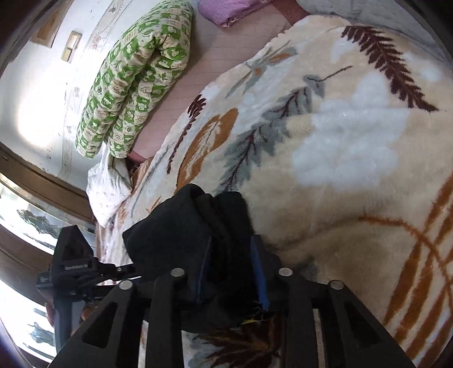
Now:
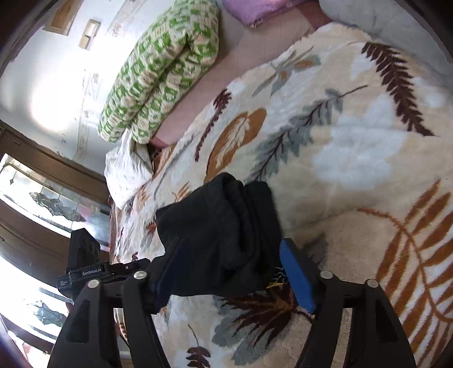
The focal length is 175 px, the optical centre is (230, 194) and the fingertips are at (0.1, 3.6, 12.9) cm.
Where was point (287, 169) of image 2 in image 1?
[261, 173]
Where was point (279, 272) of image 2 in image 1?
[256, 307]
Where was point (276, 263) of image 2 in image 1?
[252, 296]
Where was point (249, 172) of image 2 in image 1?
[218, 182]
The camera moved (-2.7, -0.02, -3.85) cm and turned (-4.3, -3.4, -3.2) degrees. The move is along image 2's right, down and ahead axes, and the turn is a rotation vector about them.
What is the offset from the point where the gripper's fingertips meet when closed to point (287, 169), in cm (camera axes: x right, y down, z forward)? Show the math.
Match in image 1: (261, 173)
Lens distortion: too large to triangulate
Depth by eye ~ 19.0 cm
Right of the camera ~ 6.4 cm
Down from the camera ~ -2.9 cm
From the fingertips = (right, down, depth) - fingertips = (6.4, -2.9, 19.0) - (0.1, 3.6, 12.9) = (6.3, -6.5, 6.1) cm
Between the fingers? no
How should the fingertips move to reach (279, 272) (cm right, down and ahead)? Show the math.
Match in image 1: (256, 307)
Lens distortion: too large to triangulate
Depth by eye ~ 14.2 cm
Right of the camera ~ 4.4 cm
Down from the camera ~ 7.0 cm
From the fingertips = (right, down, depth) - fingertips = (4.4, 7.0, 14.2) - (0.1, 3.6, 12.9) = (4.3, 3.4, 1.3) cm
Between the fingers? no
